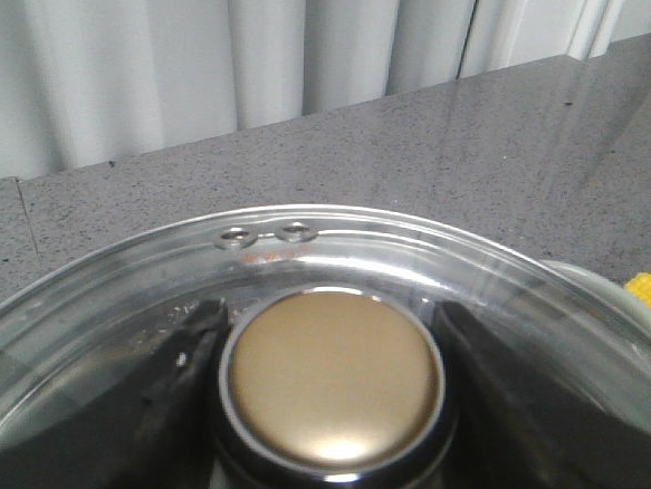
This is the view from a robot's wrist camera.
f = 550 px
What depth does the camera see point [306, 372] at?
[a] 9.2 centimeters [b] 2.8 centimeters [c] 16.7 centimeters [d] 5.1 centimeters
[a] 9.2 centimeters
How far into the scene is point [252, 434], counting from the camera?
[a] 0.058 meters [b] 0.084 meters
[b] 0.084 meters
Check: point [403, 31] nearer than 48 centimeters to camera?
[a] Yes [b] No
[b] No
